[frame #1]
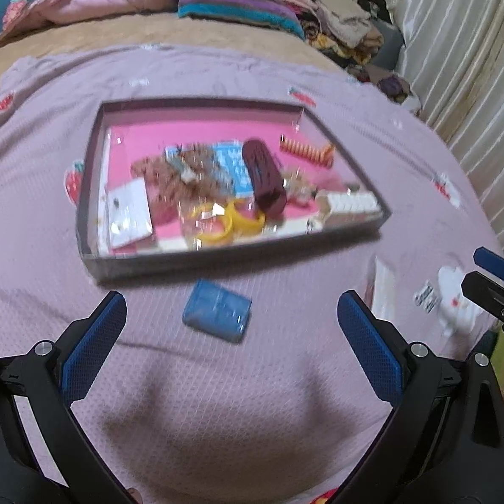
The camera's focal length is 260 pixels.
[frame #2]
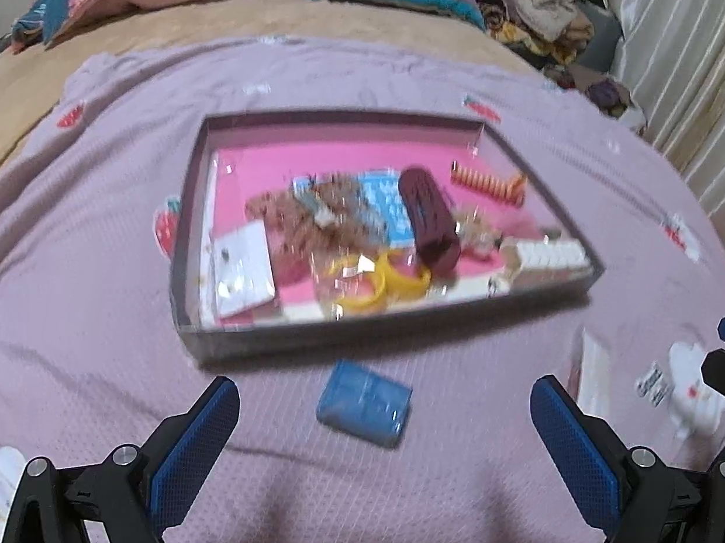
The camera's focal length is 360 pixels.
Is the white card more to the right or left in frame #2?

Left.

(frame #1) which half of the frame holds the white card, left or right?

Left.

